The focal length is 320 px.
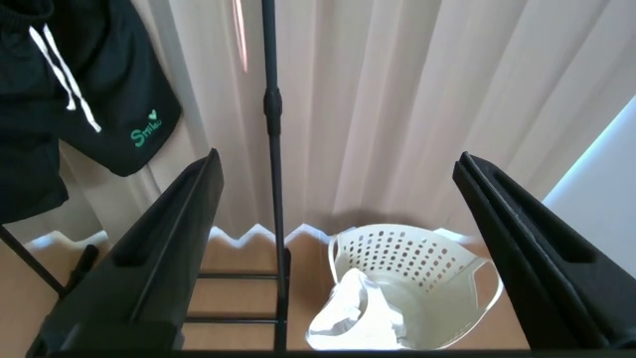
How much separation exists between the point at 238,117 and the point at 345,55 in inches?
13.19

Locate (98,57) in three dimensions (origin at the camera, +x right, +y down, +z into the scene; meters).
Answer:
(-0.437, -0.250, 0.643)

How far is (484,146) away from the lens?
1.00 m

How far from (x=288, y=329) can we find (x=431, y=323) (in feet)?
1.58

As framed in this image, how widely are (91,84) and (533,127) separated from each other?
1.15m

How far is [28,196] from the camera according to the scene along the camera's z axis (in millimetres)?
675

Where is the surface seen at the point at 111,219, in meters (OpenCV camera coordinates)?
(-0.733, 0.141, 1.155)

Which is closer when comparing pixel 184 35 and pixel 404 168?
pixel 184 35

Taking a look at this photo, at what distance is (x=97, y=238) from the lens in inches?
47.47

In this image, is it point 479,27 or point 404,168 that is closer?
point 479,27

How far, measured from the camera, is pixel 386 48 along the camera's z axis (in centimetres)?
76.3

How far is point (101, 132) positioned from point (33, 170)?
0.484 feet

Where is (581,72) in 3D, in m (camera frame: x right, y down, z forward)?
(0.681, -0.276, 0.800)

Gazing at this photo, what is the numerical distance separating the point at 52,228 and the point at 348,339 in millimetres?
1113

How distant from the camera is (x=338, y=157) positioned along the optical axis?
3.388 feet

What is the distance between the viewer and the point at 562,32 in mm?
723

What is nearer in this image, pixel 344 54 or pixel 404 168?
pixel 344 54

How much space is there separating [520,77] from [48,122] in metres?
1.09

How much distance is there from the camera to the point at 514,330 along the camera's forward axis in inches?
46.26

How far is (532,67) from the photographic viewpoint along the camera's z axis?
0.79 metres

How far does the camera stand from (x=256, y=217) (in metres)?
1.24
